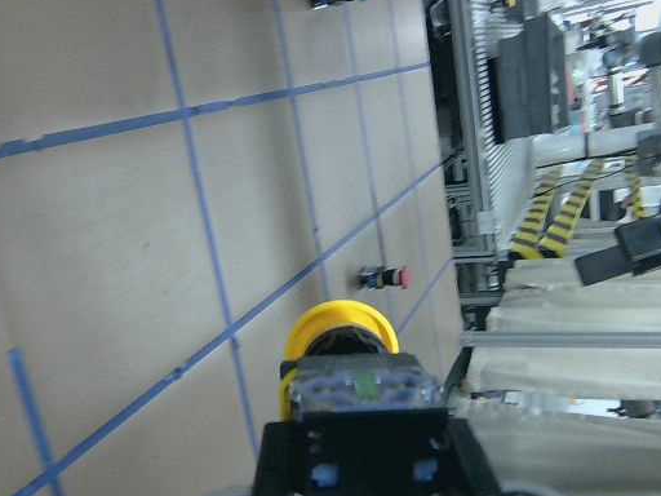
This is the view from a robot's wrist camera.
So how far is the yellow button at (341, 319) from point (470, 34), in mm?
1961mm.
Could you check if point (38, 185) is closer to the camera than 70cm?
Yep.
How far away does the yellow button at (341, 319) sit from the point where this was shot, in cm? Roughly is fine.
20cm.
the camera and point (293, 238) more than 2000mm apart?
Nope.
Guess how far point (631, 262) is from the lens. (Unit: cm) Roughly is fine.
42cm.
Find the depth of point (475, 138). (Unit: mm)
2044mm.
